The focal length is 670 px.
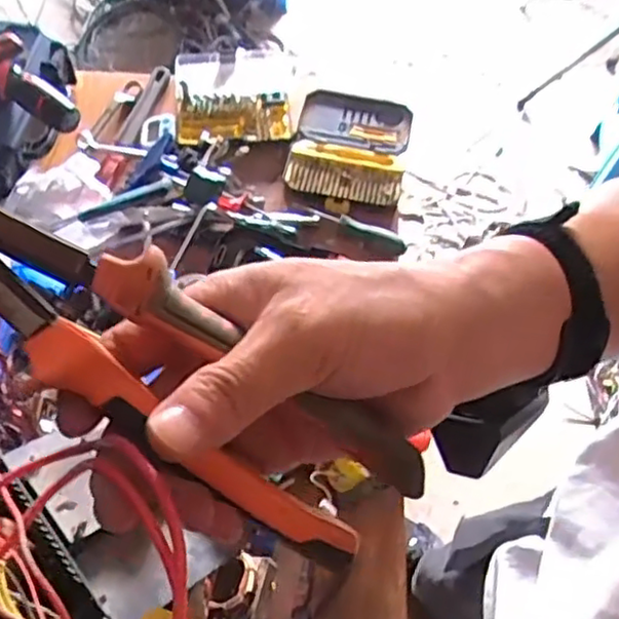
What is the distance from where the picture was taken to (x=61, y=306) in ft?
2.956

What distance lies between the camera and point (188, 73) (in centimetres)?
121.4

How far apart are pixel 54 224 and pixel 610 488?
0.864 metres

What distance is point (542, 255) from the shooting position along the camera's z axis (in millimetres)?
277

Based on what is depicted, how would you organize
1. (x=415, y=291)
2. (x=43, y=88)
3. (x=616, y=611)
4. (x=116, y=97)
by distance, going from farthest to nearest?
(x=116, y=97) → (x=43, y=88) → (x=616, y=611) → (x=415, y=291)

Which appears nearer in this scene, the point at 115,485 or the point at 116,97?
the point at 115,485

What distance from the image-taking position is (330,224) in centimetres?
106.7

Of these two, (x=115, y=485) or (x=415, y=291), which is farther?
(x=415, y=291)

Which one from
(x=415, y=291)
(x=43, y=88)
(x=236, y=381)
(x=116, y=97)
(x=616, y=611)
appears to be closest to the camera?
(x=236, y=381)

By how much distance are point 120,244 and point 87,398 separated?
81.8 cm

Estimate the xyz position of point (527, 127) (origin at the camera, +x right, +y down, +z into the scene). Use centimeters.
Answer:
(77.5, -64.9, 247.0)

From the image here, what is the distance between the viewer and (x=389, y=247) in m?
1.074

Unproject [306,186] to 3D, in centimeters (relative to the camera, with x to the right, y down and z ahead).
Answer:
(-0.6, -20.1, 110.4)

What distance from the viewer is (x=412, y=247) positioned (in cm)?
206.7

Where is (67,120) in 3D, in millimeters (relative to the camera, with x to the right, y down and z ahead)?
(-367, -286, 1007)

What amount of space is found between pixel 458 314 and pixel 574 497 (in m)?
0.296

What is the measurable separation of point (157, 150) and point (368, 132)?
1.171ft

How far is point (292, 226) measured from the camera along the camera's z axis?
104.9 cm

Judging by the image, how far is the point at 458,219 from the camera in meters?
2.172

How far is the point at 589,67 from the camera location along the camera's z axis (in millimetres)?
2603

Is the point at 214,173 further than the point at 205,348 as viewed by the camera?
Yes

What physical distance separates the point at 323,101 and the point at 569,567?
926mm

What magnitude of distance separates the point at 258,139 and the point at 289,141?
0.057m
